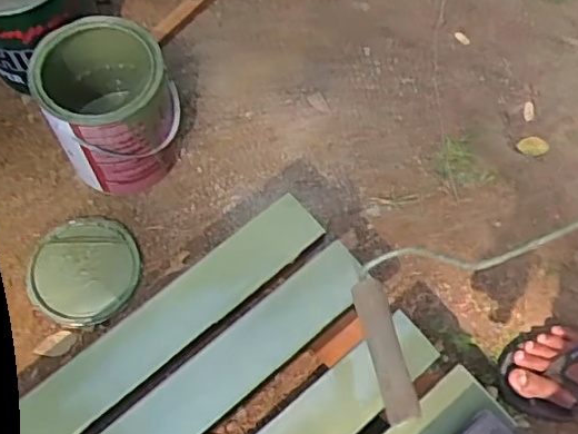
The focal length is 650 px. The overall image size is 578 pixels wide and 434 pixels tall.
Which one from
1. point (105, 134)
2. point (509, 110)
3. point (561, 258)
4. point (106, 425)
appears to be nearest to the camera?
point (106, 425)

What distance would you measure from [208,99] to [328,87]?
0.192 meters

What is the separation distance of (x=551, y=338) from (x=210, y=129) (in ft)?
1.897

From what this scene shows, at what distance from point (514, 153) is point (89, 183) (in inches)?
25.24

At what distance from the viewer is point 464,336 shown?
0.883 meters

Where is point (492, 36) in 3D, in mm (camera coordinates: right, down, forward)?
(343, -303, 1097)

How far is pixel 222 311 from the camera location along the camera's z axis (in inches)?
23.89

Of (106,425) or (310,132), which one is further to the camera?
(310,132)

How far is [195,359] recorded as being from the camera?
1.932ft

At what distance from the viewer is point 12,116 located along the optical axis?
1.034 meters

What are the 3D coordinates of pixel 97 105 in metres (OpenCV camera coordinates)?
(-0.297, -0.173, 1.014)

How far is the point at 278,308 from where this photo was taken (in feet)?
1.980

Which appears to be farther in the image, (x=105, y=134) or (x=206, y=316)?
(x=105, y=134)

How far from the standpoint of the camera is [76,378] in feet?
1.920

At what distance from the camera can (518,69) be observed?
107.7cm

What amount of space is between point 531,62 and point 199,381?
2.625 feet

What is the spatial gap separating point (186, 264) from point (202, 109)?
25.9 cm

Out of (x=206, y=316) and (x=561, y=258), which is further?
(x=561, y=258)

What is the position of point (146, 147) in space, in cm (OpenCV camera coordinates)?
(-19.1, -9.3, 87.6)

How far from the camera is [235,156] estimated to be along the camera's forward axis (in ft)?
3.260

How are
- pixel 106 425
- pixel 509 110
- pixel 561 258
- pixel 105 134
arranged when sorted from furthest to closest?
pixel 509 110 → pixel 561 258 → pixel 105 134 → pixel 106 425

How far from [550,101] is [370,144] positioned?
30.8cm

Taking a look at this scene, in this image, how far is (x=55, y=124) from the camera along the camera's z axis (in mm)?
817
